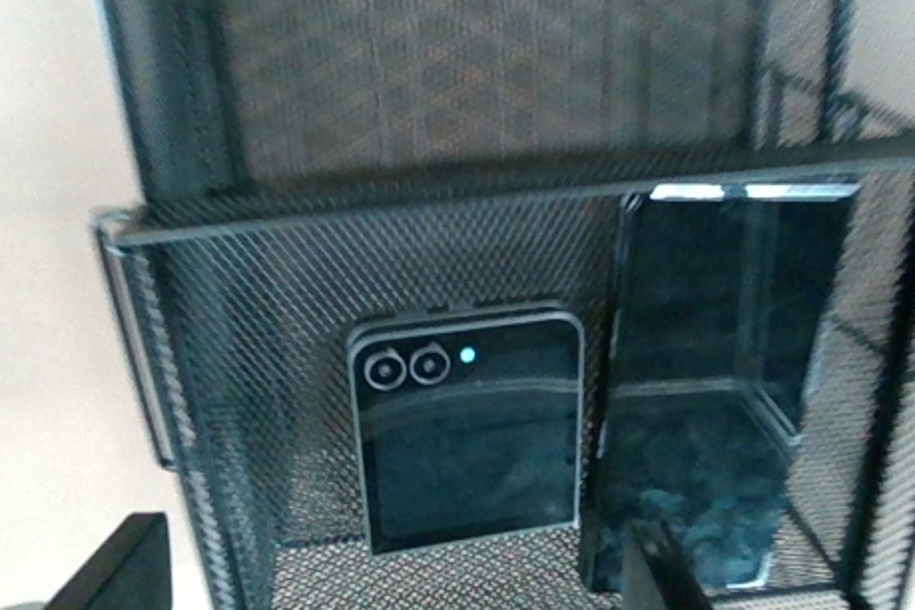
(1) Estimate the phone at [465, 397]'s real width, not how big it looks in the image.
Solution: ~0.071 meters
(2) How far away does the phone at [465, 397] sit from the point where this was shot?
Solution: ~0.238 meters
